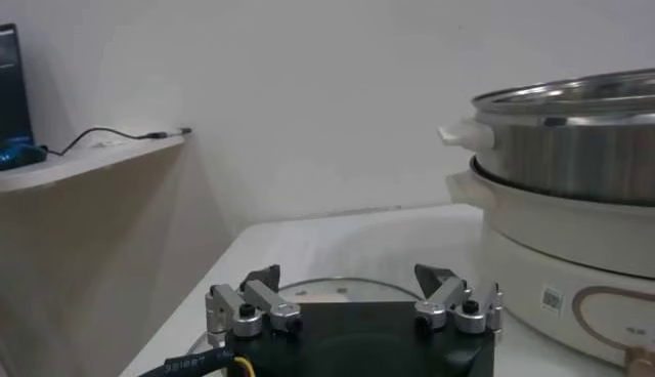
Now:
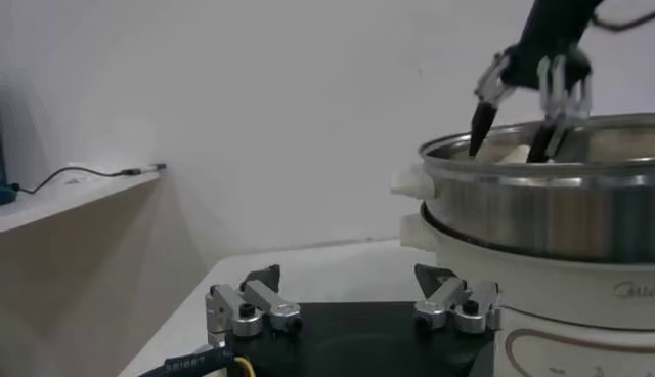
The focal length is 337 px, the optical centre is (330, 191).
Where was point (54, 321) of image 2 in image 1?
[83, 284]
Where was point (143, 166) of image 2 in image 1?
[169, 130]
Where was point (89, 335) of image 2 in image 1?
[117, 299]
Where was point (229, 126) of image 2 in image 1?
[256, 88]
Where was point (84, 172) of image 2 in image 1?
[110, 134]
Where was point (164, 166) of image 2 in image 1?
[189, 130]
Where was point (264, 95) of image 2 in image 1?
[293, 55]
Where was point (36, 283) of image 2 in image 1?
[65, 247]
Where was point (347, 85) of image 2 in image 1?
[380, 44]
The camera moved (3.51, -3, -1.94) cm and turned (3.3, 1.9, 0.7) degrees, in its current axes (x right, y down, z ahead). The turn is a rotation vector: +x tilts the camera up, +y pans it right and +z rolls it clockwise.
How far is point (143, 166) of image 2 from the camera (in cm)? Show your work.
Match in image 1: (169, 130)
Lens distortion: small
Without the rotation = (169, 130) rotated by (-3.3, -1.9, -0.7) degrees = (156, 151)
Parallax in y = 151 − 166 = -15 px
Pixels from centre = 151 − 191 = -40 px
Depth = (focal length × move down − pixels from centre × move ahead) / parallax = (337 × (-3) − (-40) × (-1.94)) / (-15) = (-1011 − 77.6) / (-15) = -1088.6 / (-15) = 72.6 cm
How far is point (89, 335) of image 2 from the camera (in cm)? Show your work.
Match in image 1: (117, 299)
Lens distortion: small
Without the rotation = (117, 299) rotated by (-3.3, -1.9, -0.7) degrees = (98, 326)
Parallax in x = 98 − 89 = 9 px, too small to triangulate
Depth by eye ≈ 83.9 cm
